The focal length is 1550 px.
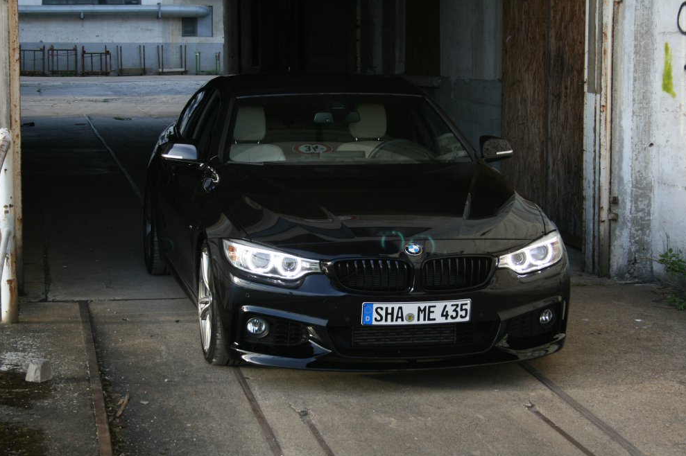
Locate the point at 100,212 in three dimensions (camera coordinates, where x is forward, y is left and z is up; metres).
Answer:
(16.21, 2.53, 0.16)

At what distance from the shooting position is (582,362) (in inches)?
340

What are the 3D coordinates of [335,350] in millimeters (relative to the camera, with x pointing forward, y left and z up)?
(7338, 36, -578)

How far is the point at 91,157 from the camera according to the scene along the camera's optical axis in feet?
77.7

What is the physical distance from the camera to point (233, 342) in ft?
24.8

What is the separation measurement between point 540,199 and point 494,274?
24.9 feet

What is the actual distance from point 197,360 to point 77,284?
3005mm

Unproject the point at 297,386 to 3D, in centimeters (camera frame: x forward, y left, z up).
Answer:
(792, 23, -81)

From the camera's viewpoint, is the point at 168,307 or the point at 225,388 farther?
the point at 168,307

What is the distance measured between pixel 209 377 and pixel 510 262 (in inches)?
67.5

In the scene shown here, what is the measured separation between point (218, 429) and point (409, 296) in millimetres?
1086

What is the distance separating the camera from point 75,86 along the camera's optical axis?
57623 millimetres

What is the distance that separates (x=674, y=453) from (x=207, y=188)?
128 inches

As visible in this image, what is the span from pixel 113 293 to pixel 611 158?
3.89 metres

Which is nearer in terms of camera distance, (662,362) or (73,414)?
(73,414)

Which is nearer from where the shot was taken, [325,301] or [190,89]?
[325,301]

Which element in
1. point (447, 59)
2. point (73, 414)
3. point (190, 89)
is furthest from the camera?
point (190, 89)

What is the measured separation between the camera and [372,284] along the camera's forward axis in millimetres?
7289

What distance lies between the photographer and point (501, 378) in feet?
26.8

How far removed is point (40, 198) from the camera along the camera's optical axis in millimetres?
17638

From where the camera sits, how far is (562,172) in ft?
46.5

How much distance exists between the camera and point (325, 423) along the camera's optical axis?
7116 millimetres

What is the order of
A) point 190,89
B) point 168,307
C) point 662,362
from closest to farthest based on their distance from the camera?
1. point 662,362
2. point 168,307
3. point 190,89
